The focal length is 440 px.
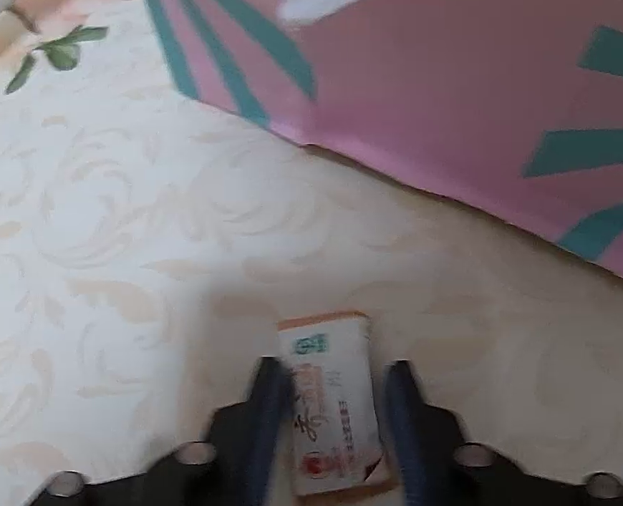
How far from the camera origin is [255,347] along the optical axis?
13.1 centimetres

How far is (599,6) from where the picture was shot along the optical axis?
0.072 m

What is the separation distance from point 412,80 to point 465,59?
0.064 feet

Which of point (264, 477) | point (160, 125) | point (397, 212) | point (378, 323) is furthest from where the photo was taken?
point (160, 125)

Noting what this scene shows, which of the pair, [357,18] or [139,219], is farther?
[139,219]

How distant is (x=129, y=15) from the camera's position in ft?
0.805

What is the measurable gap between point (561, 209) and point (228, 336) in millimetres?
119

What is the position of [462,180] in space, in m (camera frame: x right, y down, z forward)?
(0.053, -0.025, 0.146)

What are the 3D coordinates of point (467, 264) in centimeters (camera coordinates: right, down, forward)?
(5.3, 0.4, 14.3)

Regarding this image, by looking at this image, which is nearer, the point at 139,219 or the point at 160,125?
the point at 139,219

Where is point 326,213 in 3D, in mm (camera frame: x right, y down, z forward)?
(5, -14, 155)

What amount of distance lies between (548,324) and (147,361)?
131mm

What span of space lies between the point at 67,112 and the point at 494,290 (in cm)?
21.4

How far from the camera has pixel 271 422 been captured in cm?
9.4

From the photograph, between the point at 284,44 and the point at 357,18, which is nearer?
the point at 357,18

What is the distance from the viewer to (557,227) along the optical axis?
5.46 inches

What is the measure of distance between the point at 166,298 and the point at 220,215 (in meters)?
0.036

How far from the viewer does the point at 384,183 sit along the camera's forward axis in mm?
161

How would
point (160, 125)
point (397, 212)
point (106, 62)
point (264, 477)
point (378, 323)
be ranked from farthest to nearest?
point (106, 62) > point (160, 125) > point (397, 212) > point (378, 323) > point (264, 477)

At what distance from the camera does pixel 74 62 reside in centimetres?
22.1

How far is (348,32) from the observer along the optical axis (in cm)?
11.3

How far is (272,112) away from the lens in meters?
0.171

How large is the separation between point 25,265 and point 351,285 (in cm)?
12.8
